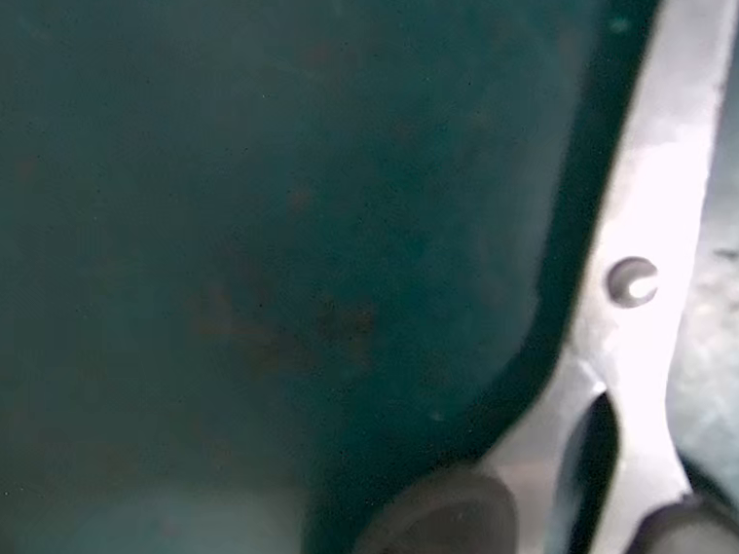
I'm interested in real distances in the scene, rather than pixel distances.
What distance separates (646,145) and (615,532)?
4.6cm

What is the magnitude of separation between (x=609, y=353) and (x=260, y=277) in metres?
0.040

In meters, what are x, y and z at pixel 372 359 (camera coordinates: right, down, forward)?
(0.000, 0.009, 0.080)

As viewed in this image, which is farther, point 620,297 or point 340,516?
point 340,516

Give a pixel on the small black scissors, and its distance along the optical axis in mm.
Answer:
[636,320], 71 mm

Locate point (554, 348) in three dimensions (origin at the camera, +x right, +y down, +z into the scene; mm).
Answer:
(21, 7, 76)

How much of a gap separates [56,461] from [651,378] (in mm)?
80

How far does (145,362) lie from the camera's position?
8.4 cm

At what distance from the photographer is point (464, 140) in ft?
0.221

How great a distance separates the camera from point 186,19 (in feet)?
0.215

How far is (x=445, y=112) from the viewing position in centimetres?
6.6

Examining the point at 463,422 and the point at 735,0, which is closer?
the point at 735,0

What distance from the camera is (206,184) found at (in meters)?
0.073

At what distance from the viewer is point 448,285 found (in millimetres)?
74

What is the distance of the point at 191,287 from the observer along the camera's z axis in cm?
7.9

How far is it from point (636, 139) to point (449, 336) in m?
0.028

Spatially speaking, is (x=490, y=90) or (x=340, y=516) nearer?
(x=490, y=90)

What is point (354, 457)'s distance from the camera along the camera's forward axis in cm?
8.6
